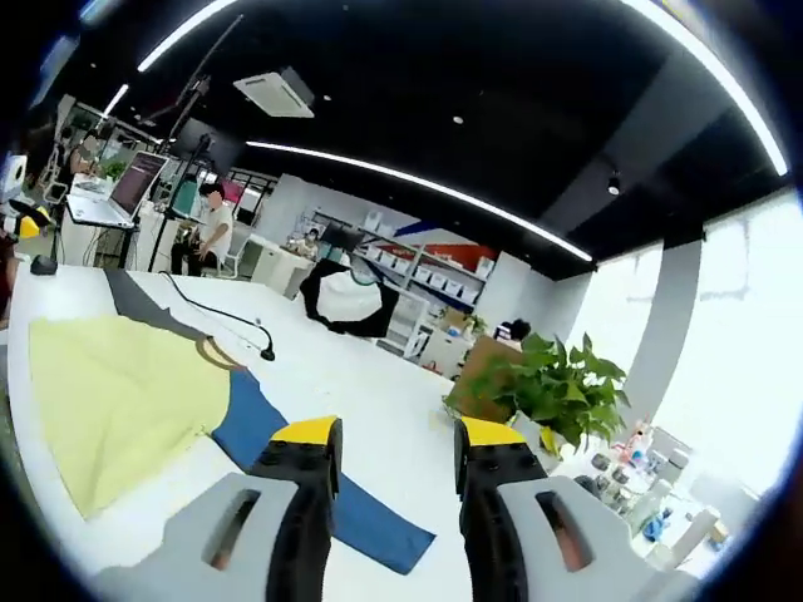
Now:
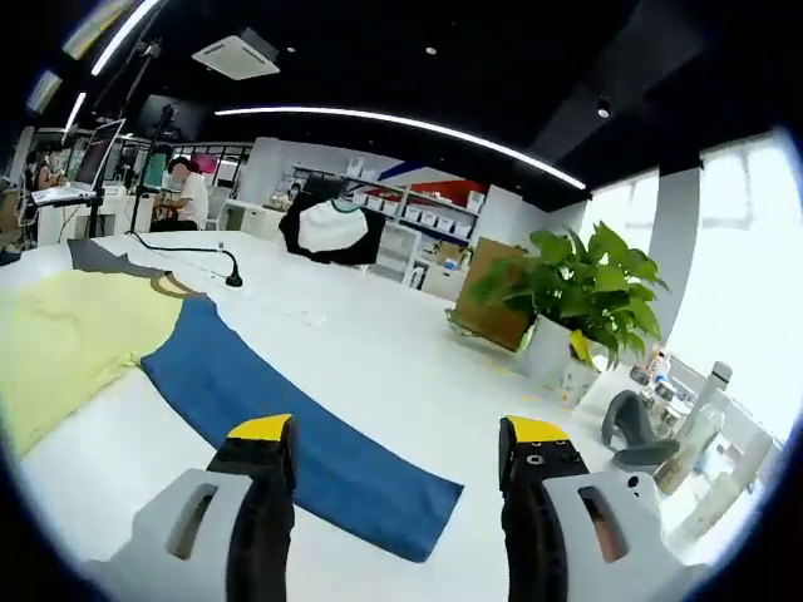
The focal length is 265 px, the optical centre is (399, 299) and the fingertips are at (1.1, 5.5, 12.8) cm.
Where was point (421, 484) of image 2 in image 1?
[407, 529]
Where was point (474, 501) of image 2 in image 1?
[441, 544]
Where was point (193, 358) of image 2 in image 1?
[251, 432]
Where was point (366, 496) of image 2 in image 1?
[372, 532]
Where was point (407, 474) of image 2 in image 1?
[397, 522]
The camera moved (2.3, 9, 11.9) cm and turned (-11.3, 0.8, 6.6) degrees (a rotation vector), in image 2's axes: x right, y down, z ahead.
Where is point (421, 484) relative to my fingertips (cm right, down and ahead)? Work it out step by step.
In image 1: (407, 529)
Lens distortion: too large to triangulate
Estimated depth ≈ 18.0 cm
Right of the camera ≈ 1.9 cm
Down from the camera ≈ 15.3 cm
From the fingertips = (right, down, depth) - fingertips = (1.9, 15.3, 18.0) - (1.1, 5.5, 12.8) = (0.8, 9.8, 5.2) cm
Between the fingers? no
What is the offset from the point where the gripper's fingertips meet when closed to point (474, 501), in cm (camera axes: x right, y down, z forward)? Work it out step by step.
In image 1: (441, 544)
Lens distortion: too large to triangulate
Estimated depth ≈ 17.3 cm
Right of the camera ≈ 6.6 cm
Down from the camera ≈ 17.4 cm
From the fingertips = (right, down, depth) - fingertips = (6.6, 17.4, 17.3) - (1.1, 5.5, 12.8) = (5.5, 11.9, 4.5) cm
Between the fingers? no
